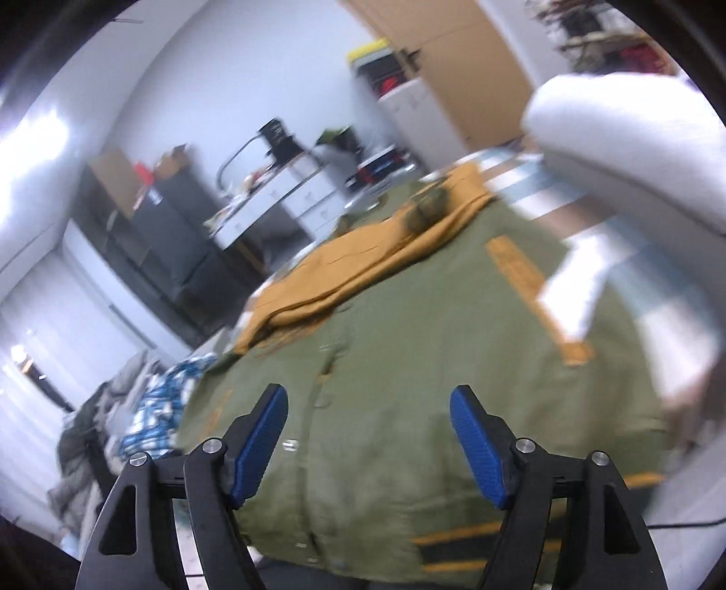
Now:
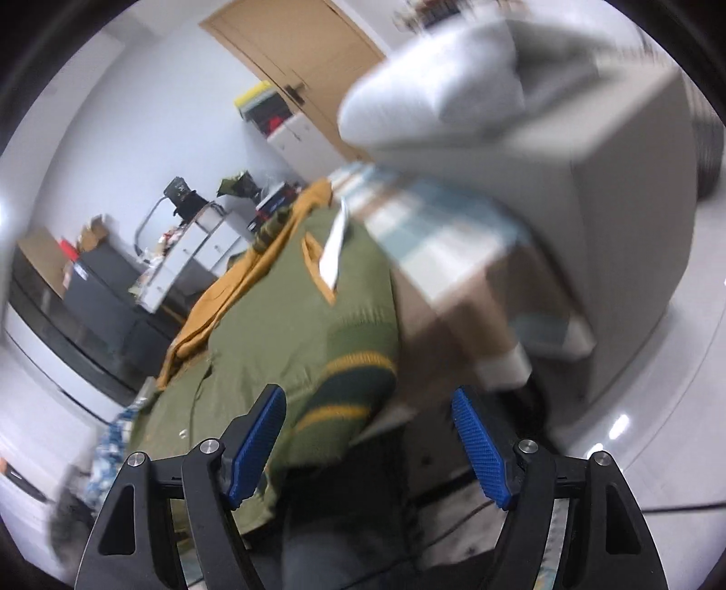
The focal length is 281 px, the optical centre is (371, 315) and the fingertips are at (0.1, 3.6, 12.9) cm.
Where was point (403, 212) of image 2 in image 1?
[613, 254]
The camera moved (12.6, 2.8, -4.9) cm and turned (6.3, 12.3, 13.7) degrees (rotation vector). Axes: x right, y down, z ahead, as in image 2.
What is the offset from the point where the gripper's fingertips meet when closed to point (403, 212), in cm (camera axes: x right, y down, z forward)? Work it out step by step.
Match in image 1: (613, 254)
Lens distortion: too large to triangulate
Depth by eye ≈ 27.7 cm
Right of the camera ≈ 3.3 cm
Down from the camera ≈ -10.7 cm
From the fingertips = (right, down, depth) − fingertips = (3.3, -10.7, 27.7) − (0.1, 3.6, 12.9) = (3.2, -14.3, 14.8) cm
Would closing now pinch that exact spot? no
